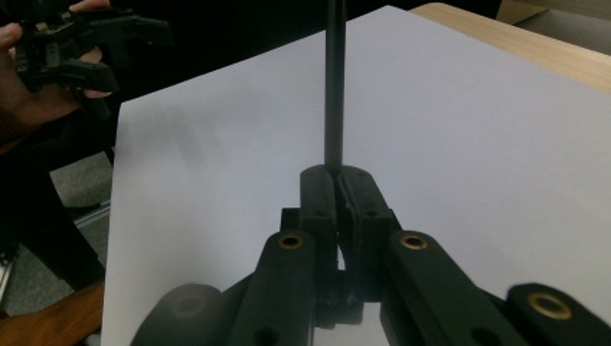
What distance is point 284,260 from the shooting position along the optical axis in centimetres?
6.4

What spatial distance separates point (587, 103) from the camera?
0.30 metres

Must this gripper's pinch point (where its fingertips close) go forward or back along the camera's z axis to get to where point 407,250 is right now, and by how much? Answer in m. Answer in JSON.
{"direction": "back", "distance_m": 0.046}

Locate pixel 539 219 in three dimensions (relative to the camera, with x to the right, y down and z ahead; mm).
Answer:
(173, 35, 228)

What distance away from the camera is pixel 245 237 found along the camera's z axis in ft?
0.89

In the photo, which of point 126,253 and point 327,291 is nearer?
point 327,291

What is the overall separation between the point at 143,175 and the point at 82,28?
16.0 cm

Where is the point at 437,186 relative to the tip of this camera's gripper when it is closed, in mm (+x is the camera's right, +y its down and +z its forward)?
(105, 6, 155)

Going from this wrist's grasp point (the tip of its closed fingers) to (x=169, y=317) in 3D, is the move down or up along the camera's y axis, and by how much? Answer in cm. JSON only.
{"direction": "down", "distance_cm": 1.8}

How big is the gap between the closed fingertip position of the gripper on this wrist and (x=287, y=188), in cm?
19.1

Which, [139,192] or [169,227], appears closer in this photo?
[169,227]

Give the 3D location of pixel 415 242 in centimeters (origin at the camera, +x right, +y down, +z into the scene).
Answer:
(2.5, 1.6, 7.1)

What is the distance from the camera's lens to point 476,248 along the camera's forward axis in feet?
0.73

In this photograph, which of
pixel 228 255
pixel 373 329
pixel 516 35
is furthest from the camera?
pixel 516 35

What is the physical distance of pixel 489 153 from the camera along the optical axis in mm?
281

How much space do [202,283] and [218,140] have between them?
0.18 m

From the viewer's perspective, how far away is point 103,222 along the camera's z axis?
128.0 cm

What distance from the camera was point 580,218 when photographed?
0.22 m

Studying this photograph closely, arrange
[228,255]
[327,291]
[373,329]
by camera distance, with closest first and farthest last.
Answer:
1. [327,291]
2. [373,329]
3. [228,255]

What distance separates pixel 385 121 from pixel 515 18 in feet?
5.95

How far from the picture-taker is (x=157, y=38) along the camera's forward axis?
1.109 feet

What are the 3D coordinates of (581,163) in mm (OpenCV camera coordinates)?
(227, -7, 255)

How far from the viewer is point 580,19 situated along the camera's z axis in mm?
1435

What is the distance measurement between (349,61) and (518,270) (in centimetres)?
34.1

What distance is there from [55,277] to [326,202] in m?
1.46

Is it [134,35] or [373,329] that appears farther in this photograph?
[134,35]

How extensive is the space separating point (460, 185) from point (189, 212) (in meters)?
0.25
